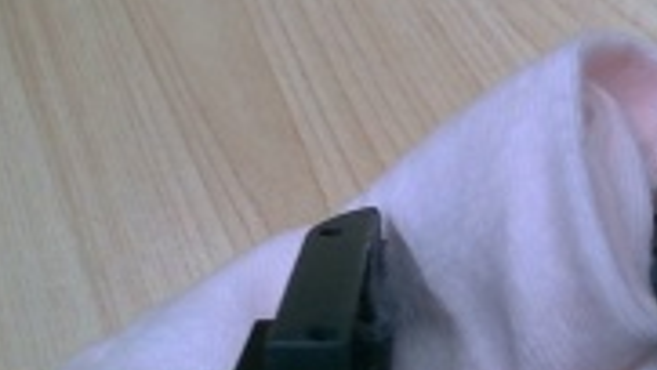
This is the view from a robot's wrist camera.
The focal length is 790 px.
**Question:** the point at x=96, y=350 further from lens than the pink cloth near x=535, y=313
Options: No | Yes
**Answer:** Yes

**Question:** which is nearer, the point at x=520, y=302 or the point at x=172, y=157
Options: the point at x=520, y=302 | the point at x=172, y=157
**Answer:** the point at x=520, y=302

**Question:** In this image, which is closer: the point at x=513, y=302 or the point at x=34, y=255?
Options: the point at x=513, y=302 | the point at x=34, y=255
**Answer:** the point at x=513, y=302

**Question:** Which one is less deep in the scene, the point at x=136, y=121 or the point at x=346, y=248?
Options: the point at x=136, y=121 | the point at x=346, y=248
**Answer:** the point at x=346, y=248

**Question:** How much is the distance from the point at x=513, y=302 to the pink cloth near x=535, y=313 in m?
**Answer:** 0.003 m

**Question:** How far is the point at x=34, y=255 located from the point at x=520, y=302?
Options: 0.108 m | 0.058 m | 0.017 m | 0.031 m
**Answer:** 0.108 m

